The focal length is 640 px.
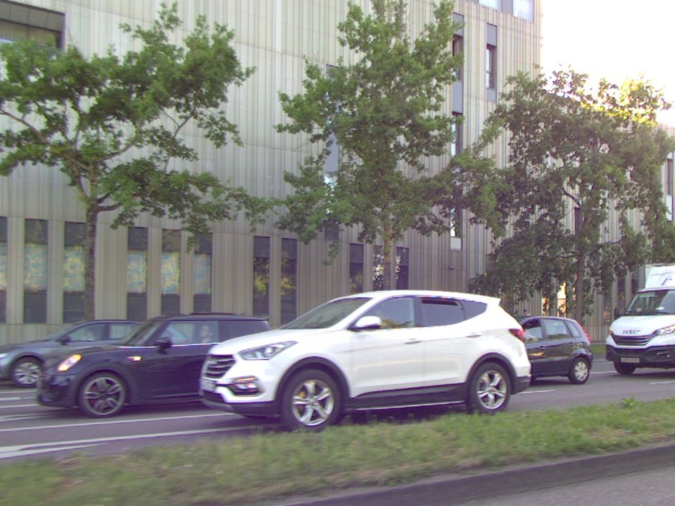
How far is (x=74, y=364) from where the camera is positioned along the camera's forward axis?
8847mm

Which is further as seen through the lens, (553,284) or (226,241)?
(553,284)

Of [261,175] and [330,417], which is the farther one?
[261,175]

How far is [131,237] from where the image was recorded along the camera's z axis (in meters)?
25.6

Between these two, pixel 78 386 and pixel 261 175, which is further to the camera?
pixel 261 175

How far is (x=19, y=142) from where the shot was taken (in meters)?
20.9

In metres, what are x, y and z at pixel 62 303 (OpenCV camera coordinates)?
(-10.19, 1.82, 24.24)

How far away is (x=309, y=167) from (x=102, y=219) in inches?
321

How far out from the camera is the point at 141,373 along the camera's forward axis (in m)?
9.28

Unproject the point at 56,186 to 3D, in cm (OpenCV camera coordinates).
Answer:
(-1033, -231, 2440)

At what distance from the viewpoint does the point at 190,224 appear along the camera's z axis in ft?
71.4

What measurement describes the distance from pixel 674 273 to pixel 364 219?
42.7 feet

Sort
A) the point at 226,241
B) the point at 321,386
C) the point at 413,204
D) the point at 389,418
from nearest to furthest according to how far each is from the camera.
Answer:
the point at 321,386, the point at 389,418, the point at 413,204, the point at 226,241

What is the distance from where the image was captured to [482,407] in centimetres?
717

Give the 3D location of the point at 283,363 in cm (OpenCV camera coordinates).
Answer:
(-60, 120, 718)

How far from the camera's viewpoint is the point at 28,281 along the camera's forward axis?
78.1 feet

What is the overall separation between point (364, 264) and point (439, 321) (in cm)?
2223

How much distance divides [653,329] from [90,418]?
41.3 ft

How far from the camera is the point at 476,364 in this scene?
849 cm

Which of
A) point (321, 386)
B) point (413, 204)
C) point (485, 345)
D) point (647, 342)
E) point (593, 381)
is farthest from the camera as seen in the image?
point (413, 204)

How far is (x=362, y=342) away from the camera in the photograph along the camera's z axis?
764 centimetres

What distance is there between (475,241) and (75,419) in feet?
92.2

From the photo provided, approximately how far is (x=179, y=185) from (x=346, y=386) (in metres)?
16.6
